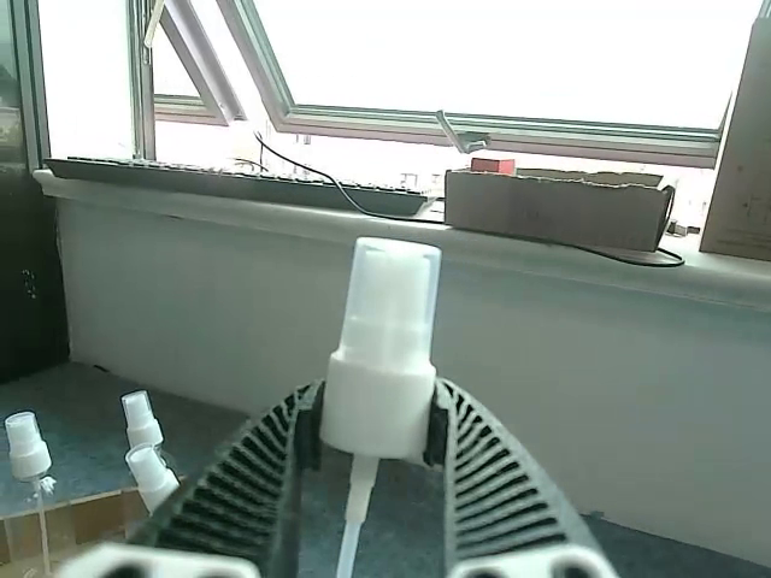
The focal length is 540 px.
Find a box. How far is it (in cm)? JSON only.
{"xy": [593, 210], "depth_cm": 41.8}
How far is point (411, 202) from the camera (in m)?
0.517
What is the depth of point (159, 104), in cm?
113.1
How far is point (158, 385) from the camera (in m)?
0.725
